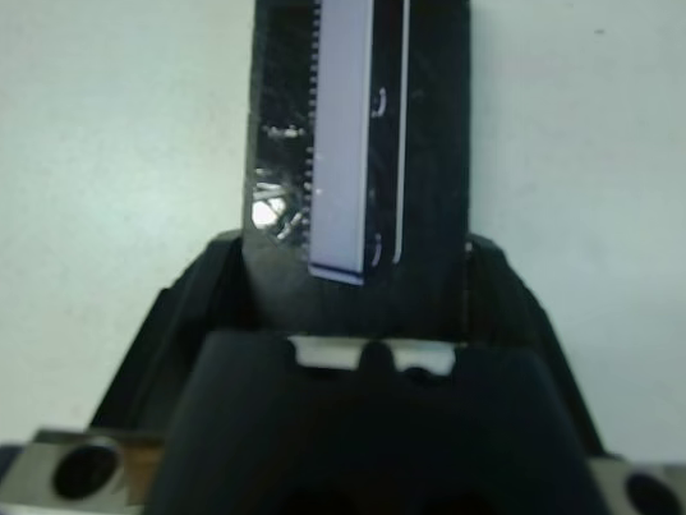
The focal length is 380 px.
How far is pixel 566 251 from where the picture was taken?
12.7 cm

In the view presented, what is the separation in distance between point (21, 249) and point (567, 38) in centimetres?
19.5

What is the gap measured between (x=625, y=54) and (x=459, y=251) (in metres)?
0.100

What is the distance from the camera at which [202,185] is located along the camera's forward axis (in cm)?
12.4

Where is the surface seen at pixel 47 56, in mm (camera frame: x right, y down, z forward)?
(-99, -67, 128)

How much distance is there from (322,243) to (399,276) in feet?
0.074

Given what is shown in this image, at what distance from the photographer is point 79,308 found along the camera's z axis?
120mm

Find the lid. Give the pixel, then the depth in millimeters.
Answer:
(358, 129), 101 millimeters

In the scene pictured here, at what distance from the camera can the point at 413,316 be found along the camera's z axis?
0.102 metres

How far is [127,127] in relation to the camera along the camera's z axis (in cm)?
12.5

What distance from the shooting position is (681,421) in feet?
0.405

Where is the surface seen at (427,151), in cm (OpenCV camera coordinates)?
(2.3, -2.9, 10.3)

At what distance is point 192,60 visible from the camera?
12.8 cm

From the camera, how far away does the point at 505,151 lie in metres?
0.128
